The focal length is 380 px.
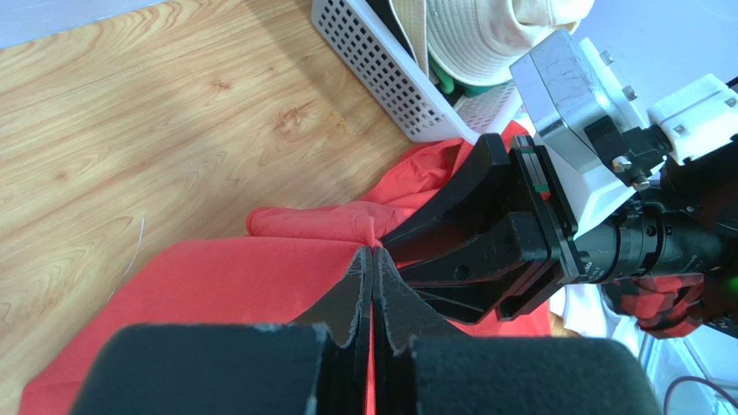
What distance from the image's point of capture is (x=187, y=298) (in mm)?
262

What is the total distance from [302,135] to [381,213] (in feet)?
0.394

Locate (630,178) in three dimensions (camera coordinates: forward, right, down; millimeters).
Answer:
(135, 93, -12)

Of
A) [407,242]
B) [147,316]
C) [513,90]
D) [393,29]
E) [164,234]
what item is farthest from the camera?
[513,90]

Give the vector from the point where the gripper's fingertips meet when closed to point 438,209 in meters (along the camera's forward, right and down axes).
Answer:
(0.063, 0.037, -0.020)

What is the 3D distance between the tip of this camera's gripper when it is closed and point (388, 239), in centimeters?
8.2

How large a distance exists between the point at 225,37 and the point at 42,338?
0.962 ft

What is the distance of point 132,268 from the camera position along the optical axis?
28.4 centimetres

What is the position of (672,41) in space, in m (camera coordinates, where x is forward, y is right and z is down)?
(0.491, 0.396, -0.225)

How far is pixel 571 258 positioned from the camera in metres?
0.160

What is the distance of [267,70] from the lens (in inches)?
15.07

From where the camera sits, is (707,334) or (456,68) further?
(707,334)

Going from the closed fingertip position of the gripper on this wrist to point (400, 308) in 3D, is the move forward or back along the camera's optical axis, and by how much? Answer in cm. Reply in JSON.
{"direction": "back", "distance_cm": 6.1}

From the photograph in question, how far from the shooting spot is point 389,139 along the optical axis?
17.69 inches

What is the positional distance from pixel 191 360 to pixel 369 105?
436 mm

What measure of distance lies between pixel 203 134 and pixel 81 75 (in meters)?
0.097

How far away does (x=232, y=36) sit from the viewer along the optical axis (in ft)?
1.215

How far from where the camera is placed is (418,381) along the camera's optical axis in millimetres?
31

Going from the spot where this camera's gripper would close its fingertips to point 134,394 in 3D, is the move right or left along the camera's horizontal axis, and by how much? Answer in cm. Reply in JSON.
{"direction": "left", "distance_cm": 1.8}

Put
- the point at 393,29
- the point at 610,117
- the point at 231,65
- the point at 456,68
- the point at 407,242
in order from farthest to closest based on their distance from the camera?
the point at 456,68
the point at 231,65
the point at 393,29
the point at 407,242
the point at 610,117

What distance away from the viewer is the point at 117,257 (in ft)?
0.920

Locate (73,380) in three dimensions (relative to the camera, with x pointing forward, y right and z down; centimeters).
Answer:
(23.8, -19.4, 10.9)

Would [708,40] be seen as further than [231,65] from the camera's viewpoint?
Yes

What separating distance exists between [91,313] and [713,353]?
1.001 m

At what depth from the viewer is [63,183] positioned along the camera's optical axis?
0.273 meters

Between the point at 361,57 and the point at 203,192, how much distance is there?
0.691ft

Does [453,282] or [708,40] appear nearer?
[453,282]
